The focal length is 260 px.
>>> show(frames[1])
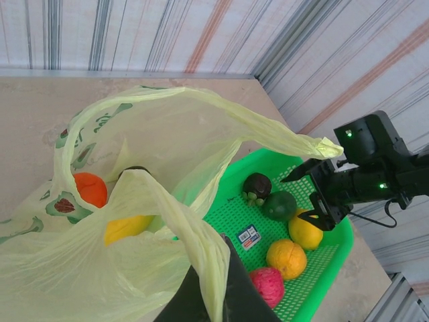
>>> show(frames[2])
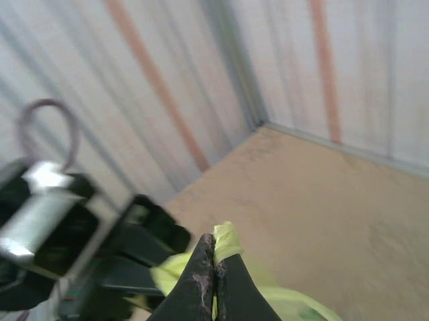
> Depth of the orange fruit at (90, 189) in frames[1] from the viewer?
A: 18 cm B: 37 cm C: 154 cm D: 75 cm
B: 37 cm
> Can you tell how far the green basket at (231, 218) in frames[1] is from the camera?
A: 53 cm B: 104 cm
A: 53 cm
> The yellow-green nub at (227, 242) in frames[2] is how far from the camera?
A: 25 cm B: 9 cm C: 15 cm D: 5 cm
B: 9 cm
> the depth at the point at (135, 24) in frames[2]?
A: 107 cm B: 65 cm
B: 65 cm
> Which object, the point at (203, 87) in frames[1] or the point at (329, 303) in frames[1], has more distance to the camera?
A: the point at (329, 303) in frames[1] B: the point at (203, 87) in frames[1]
B: the point at (203, 87) in frames[1]
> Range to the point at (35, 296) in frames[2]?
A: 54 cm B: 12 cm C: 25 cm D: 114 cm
C: 25 cm
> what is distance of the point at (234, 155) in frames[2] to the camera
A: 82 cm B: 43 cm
A: 82 cm
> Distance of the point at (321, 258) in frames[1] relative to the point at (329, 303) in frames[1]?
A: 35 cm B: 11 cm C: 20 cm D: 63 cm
B: 11 cm
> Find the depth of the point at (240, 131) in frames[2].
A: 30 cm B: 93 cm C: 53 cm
B: 93 cm
